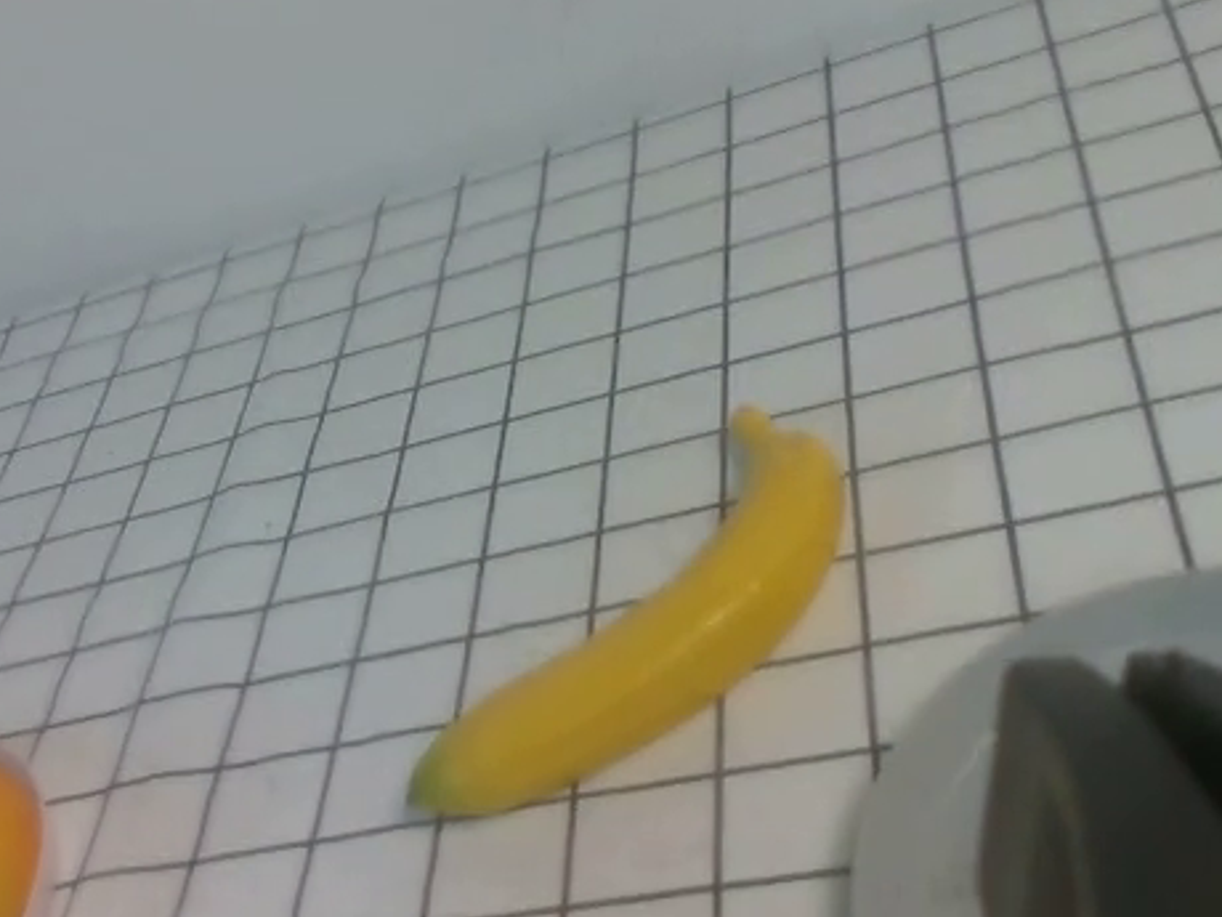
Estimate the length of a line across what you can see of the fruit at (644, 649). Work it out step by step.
Actual size ≈ 15.8 cm
Edge pixels: (497, 809), (827, 452)
Apparent size = √((827 - 497)² + (809 - 452)²) = 486 px
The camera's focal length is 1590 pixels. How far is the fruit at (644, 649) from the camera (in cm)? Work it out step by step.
Depth = focal length × actual size / apparent size = 1590 × 15.8 / 486 = 51.7 cm
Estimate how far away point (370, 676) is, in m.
0.580
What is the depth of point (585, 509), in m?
0.596
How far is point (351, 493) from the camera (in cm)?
66.2
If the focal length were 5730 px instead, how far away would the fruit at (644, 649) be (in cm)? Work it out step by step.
Depth = focal length × actual size / apparent size = 5730 × 15.8 / 486 = 186.3 cm
